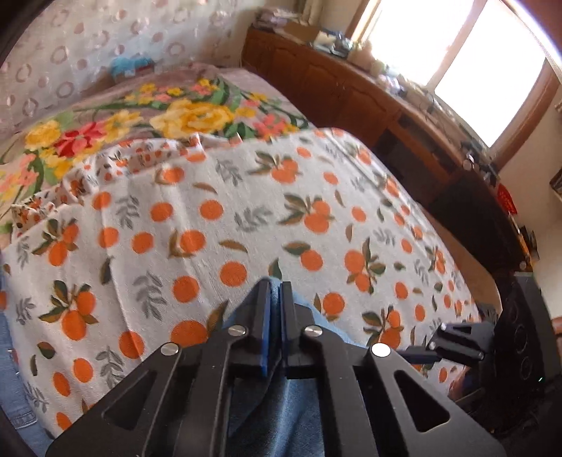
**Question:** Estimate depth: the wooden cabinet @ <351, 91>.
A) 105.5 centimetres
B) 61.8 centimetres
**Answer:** A

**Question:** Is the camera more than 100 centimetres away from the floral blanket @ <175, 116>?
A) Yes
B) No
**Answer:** B

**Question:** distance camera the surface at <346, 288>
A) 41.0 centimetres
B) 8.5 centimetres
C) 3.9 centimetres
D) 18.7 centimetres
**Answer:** D

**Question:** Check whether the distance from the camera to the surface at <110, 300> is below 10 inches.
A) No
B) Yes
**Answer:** B

